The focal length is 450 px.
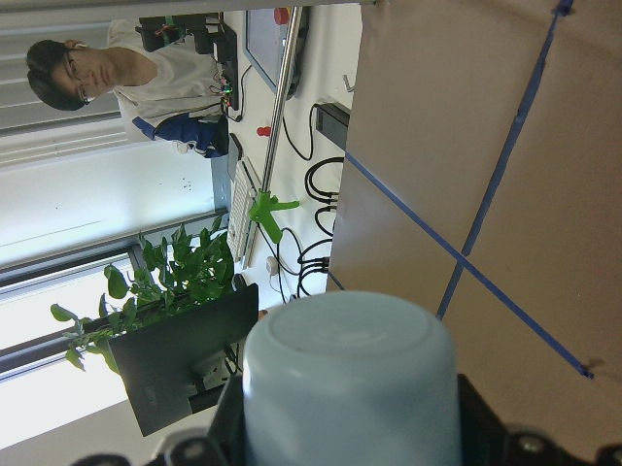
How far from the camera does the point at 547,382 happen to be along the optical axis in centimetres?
43.7

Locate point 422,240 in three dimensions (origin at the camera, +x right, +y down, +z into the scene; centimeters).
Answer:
(13.2, 0.9, 54.5)

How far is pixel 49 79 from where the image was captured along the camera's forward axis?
121.9cm

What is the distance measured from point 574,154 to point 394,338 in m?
0.31

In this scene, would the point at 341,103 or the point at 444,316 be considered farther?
the point at 341,103

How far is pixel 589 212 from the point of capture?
354mm

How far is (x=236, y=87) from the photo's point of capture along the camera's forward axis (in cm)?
114.8

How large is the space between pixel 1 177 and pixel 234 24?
2.88 m

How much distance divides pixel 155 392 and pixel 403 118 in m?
0.86

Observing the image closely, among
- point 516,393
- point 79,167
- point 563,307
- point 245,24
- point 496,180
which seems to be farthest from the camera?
point 79,167

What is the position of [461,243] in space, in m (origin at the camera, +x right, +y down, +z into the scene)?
(0.160, 0.011, 0.490)

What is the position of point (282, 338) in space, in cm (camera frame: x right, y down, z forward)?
(-0.8, 2.8, 12.2)

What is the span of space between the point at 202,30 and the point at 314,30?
44.3cm

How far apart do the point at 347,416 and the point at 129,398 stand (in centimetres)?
105.1

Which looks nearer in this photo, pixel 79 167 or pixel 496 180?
pixel 496 180

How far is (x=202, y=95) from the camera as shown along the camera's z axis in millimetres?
1493

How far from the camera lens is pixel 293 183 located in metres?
1.01

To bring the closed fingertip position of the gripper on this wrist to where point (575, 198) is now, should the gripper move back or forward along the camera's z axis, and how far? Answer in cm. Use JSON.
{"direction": "forward", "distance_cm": 20.0}

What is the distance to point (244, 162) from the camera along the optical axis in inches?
47.84

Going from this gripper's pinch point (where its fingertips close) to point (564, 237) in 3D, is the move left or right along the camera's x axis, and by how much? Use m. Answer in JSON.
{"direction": "right", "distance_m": 0.199}

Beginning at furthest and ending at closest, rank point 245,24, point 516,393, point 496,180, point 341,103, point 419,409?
point 245,24, point 341,103, point 516,393, point 496,180, point 419,409

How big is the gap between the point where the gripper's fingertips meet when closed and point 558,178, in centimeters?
29.9

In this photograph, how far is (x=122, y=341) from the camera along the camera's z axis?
0.88m

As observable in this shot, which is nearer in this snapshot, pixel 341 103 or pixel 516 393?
pixel 516 393

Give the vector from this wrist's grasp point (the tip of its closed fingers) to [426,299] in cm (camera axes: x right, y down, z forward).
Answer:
(13.1, 2.7, 41.2)

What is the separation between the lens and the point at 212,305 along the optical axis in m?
0.95

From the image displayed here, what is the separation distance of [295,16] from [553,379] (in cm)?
62.2
